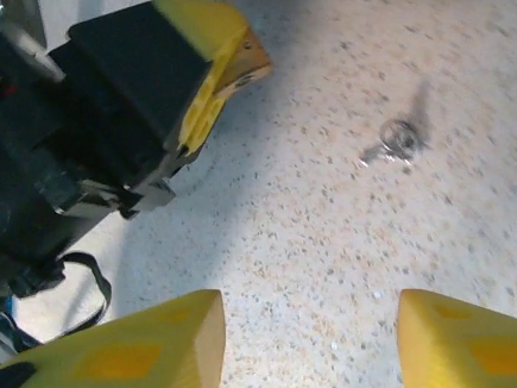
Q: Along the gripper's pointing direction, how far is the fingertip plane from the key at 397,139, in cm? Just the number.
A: 13.2
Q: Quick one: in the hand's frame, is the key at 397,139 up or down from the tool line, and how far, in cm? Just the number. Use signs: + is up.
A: -2.6
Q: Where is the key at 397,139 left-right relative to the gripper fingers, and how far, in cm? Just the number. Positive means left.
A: -4.3
